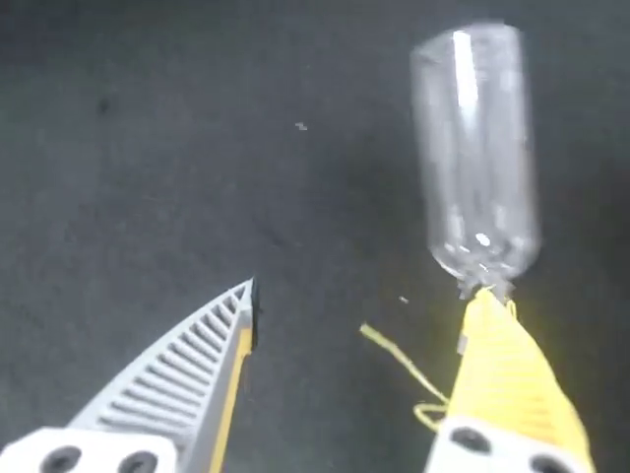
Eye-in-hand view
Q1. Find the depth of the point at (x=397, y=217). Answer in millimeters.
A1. Approximately 204 mm.

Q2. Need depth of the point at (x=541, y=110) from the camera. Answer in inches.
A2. Approximately 8.1 in.

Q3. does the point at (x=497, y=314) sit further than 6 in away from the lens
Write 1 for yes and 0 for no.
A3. 0

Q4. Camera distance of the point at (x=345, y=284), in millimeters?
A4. Approximately 203 mm.

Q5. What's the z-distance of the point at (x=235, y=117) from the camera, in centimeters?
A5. Approximately 20.2 cm.

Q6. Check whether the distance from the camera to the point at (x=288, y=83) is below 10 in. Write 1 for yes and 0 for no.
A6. 1

